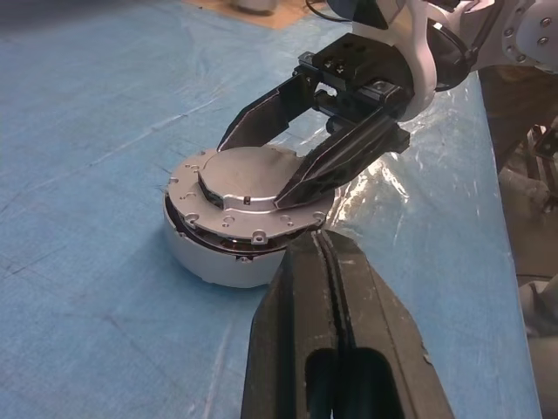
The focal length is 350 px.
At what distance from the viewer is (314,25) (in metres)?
0.631

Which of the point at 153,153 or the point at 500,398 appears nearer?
the point at 500,398

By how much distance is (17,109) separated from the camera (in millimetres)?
291

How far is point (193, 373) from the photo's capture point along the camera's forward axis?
0.496ft

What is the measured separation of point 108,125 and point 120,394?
227 millimetres

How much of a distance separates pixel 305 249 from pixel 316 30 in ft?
2.050

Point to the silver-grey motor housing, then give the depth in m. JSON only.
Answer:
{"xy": [214, 264], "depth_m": 0.169}

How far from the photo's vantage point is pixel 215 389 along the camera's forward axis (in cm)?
14.7

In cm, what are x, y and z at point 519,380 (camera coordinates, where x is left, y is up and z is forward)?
(-11.6, -8.3, 16.8)

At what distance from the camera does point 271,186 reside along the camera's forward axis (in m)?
0.175

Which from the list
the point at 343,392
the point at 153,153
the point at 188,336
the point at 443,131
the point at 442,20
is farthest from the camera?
the point at 443,131

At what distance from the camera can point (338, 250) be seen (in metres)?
0.081

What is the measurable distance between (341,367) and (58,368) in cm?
14.0

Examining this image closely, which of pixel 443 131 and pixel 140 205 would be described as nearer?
pixel 140 205

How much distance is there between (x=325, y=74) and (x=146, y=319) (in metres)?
0.160

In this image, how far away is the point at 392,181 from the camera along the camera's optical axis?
11.25 inches

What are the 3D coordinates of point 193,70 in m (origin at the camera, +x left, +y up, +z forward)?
(0.105, 0.169, 0.406)

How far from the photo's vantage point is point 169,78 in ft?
1.249
